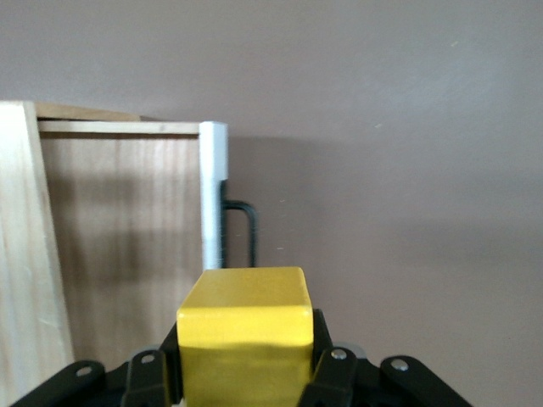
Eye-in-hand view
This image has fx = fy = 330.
depth of pixel [198, 365]
No need to be exact. Tell me briefly.

About 121 mm from the camera.

dist pixel [205, 170] to the block at [244, 334]? No need to be exact. Tell me briefly.

Somewhere around 177 mm.

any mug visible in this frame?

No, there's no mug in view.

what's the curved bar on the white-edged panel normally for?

It's a handle, normally used for pulling something open or closed.

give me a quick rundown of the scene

A yellow block sits between the black gripper fingers at the bottom of the frame. Behind it on the left is a pale wooden box-like piece with a white-edged front and a dark handle. The rest of the background is a plain greyish wall.

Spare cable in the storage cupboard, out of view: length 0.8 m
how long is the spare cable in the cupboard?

0.8 m

